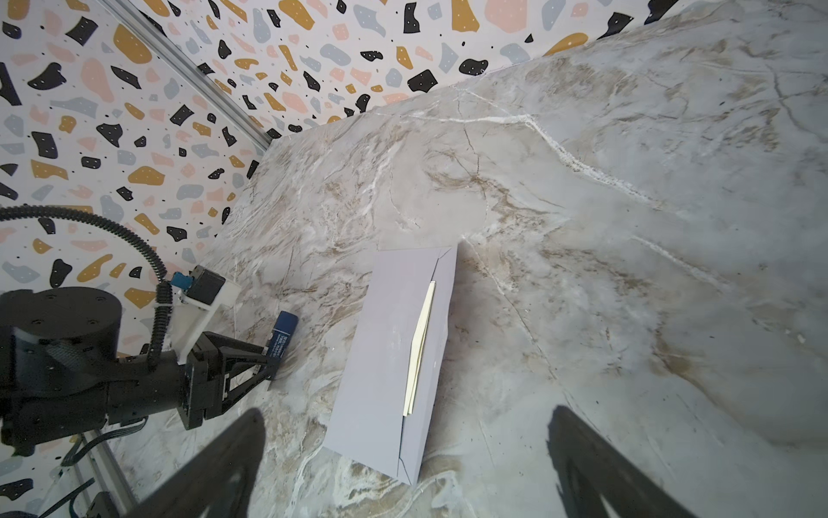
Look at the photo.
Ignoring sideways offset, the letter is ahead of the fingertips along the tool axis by 16.5 centimeters.
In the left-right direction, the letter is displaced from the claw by 1.4 centimeters to the right.
